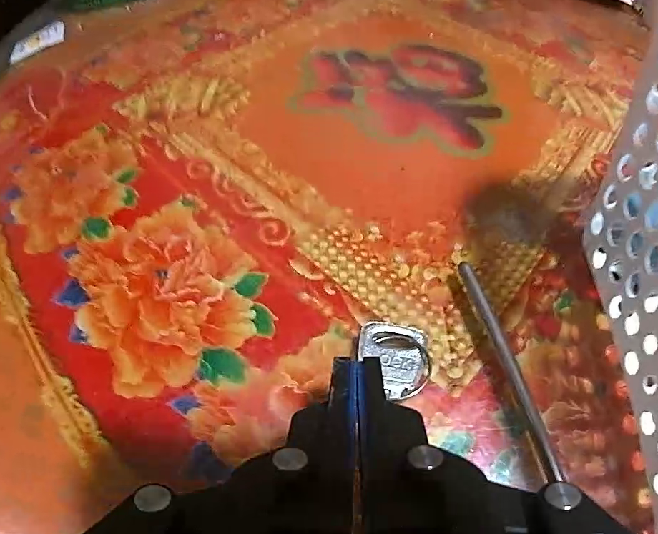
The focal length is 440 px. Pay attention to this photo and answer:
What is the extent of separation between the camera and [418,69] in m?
0.270

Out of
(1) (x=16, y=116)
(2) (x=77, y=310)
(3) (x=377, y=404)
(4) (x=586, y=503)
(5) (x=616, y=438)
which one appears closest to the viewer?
(4) (x=586, y=503)

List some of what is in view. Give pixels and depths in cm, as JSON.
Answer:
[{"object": "round table", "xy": [30, 471], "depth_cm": 13.1}]

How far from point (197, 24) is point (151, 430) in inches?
13.01

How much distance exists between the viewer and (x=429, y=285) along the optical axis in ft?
0.578

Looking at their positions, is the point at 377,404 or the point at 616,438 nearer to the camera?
the point at 377,404

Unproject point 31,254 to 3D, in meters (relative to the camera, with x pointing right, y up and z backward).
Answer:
(-0.155, 0.006, -0.191)

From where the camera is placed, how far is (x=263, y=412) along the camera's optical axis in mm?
148

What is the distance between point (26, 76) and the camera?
0.307 meters

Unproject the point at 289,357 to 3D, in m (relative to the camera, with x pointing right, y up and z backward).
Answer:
(-0.015, -0.034, -0.160)

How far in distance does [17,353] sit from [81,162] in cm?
12.3

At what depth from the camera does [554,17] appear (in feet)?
1.114

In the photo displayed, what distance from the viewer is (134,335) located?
16.6 cm

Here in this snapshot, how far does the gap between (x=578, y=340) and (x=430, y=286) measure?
0.068 meters

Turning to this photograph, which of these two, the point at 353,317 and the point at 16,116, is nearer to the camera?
the point at 353,317

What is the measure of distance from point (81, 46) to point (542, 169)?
40.2cm

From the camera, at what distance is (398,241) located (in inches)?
7.45

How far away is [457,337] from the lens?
0.162 metres
